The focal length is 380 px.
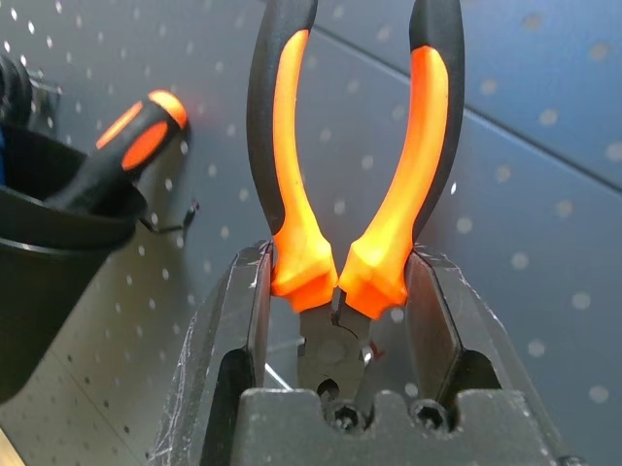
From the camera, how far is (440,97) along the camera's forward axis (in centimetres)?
11.2

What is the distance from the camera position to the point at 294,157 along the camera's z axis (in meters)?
0.118

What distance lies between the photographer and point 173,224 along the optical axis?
0.231 meters

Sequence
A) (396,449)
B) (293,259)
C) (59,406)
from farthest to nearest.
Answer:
1. (59,406)
2. (293,259)
3. (396,449)

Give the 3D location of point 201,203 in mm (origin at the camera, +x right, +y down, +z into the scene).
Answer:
(-58, -18, 220)

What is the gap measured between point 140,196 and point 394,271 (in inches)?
5.27

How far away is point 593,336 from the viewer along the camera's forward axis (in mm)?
138

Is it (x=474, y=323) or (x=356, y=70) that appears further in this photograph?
(x=356, y=70)

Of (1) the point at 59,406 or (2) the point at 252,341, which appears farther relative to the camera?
(1) the point at 59,406

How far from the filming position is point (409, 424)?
64mm

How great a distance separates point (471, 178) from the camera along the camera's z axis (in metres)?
0.153

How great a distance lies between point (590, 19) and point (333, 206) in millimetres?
117

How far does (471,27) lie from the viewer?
0.489 feet

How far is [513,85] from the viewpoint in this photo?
0.472ft

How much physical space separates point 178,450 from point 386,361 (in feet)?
0.418

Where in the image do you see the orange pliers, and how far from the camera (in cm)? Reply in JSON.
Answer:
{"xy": [331, 282], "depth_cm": 12.7}

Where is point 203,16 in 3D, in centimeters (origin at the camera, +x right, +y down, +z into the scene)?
(-5.4, -11.9, 20.8)

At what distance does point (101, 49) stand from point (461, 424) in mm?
286
